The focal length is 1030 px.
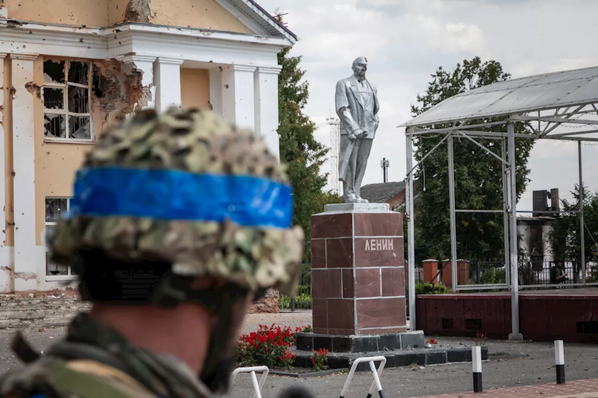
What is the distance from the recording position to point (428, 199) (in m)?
41.2

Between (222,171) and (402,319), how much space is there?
14.5 meters

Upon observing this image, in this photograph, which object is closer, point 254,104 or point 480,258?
point 254,104

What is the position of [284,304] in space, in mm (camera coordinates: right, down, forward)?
(-439, 3256, 31703)

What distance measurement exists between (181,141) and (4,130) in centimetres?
2367

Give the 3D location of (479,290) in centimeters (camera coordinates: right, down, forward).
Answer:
(456, 233, 2603)

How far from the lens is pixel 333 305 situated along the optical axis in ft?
50.6

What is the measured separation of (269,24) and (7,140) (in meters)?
7.69

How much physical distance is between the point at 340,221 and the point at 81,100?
1179 cm

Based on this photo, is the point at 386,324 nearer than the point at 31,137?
Yes

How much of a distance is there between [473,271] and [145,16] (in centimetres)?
1211

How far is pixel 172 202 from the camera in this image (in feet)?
3.90

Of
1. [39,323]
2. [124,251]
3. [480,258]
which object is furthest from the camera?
[480,258]

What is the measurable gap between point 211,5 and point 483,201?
1678 cm

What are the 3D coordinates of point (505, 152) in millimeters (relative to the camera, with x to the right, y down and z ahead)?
(4617, -1035, 23016)

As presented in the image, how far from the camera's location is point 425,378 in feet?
44.6

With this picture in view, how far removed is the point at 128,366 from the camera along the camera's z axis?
119cm

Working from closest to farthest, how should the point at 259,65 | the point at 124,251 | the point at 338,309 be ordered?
the point at 124,251 < the point at 338,309 < the point at 259,65

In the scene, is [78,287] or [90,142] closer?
[78,287]

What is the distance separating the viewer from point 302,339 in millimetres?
15734

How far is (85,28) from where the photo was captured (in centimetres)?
2480

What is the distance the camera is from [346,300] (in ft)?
50.0

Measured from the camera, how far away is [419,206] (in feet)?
138
